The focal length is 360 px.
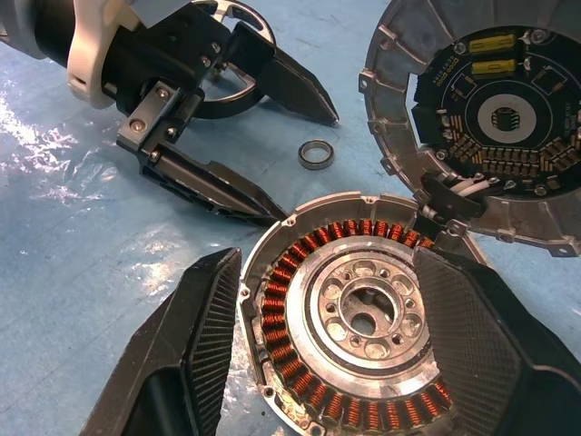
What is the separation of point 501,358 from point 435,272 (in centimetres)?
3.0

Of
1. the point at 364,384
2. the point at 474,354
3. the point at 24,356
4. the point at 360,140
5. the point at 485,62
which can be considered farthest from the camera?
the point at 360,140

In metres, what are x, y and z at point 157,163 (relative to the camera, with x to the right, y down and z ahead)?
(-0.059, -0.025, 0.163)

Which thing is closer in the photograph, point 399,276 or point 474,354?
point 474,354

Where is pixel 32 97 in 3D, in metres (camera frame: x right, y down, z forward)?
(-0.170, -0.081, 0.237)

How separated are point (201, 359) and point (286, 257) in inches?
3.19

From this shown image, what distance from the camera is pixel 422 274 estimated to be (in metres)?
0.102

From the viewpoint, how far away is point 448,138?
0.398ft

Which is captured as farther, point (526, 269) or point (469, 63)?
point (526, 269)

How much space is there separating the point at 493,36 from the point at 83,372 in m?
0.183

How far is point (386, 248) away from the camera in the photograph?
0.144m

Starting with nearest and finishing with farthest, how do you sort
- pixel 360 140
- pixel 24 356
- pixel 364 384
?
pixel 364 384, pixel 24 356, pixel 360 140

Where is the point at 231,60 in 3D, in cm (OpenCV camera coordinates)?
(-3.1, -9.1, 20.3)

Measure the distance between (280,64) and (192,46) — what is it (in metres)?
0.055

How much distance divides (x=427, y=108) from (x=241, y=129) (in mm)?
123

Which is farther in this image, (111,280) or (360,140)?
(360,140)

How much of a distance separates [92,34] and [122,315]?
11.7 centimetres

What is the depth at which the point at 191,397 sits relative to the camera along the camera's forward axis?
0.063m

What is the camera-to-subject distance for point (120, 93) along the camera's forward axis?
6.32 inches

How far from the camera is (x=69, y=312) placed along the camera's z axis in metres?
0.158

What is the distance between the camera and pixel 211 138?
8.39 inches

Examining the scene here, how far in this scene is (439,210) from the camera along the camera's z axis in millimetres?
138

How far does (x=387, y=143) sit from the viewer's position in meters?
0.137
